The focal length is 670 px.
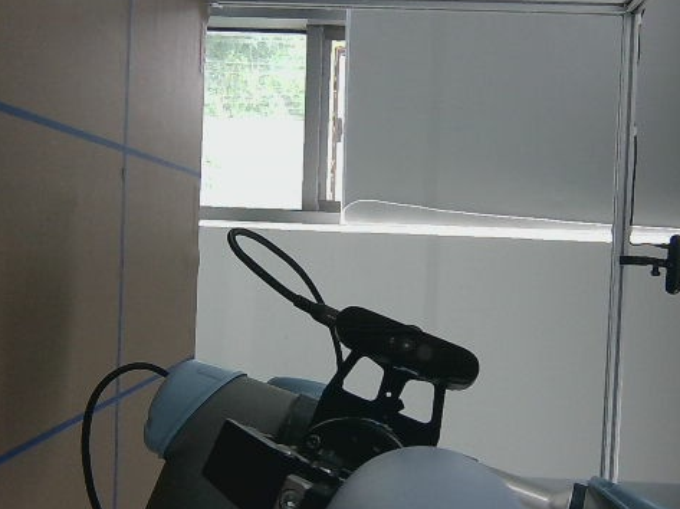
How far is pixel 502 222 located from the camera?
8.410ft

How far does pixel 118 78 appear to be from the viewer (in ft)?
3.45

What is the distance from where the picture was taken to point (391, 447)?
0.35 metres

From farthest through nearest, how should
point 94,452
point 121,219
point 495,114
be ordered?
point 495,114 > point 121,219 > point 94,452

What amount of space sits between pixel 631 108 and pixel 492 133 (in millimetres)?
1134

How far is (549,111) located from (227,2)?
4.848 ft

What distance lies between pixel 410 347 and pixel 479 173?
226.7 cm

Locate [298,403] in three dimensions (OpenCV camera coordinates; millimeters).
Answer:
(-31, 112, 502)

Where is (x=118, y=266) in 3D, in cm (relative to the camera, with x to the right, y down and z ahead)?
(-35.0, 2.0, 108.4)

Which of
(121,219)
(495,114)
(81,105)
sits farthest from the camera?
(495,114)

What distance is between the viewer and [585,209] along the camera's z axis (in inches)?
99.77

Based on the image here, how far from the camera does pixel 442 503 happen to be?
0.18 meters

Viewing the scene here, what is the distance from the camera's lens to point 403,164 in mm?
2589

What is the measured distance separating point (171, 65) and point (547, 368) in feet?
6.18

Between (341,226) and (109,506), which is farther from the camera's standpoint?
(341,226)

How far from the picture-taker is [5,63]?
76.4 cm

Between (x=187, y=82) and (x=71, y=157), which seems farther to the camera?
(x=187, y=82)

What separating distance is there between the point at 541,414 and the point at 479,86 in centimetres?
130.1

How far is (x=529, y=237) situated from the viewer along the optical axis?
8.351 feet

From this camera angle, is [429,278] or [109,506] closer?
[109,506]

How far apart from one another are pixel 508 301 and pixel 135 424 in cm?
172.0

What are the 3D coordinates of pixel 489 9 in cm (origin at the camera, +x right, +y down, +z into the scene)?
(33.6, -55.1, 148.6)

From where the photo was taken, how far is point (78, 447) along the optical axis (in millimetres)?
979
